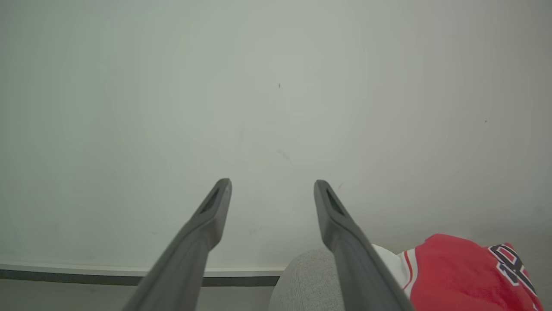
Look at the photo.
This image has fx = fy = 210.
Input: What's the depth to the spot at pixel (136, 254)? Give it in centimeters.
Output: Maybe 59.4 centimeters.
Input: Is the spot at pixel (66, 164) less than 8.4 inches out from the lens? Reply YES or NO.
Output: NO
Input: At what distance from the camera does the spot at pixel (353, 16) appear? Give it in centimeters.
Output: 42.2 centimeters.
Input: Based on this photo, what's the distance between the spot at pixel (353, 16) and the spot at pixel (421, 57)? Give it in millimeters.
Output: They're about 181 millimeters apart.
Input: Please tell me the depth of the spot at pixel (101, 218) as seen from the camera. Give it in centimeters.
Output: 54.5 centimeters.
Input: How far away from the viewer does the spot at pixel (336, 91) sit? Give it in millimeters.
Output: 472 millimeters, roughly.
